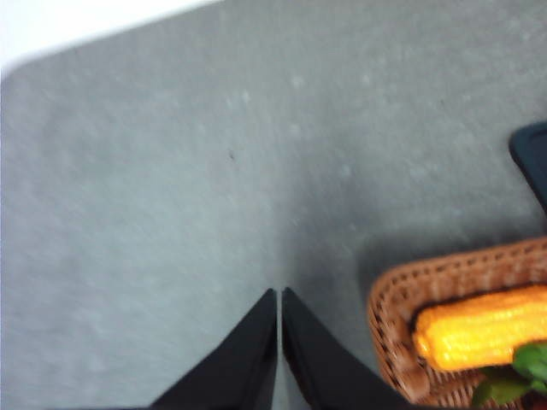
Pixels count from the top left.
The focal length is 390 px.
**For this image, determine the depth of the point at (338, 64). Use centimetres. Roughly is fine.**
About 48cm

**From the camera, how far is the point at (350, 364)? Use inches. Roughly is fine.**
About 3in

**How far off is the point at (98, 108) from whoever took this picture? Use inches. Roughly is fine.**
About 21in

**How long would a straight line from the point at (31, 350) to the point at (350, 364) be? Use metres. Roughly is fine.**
About 0.42m

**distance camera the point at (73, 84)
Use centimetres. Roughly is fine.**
About 56cm

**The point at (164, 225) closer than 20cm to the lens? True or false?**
False

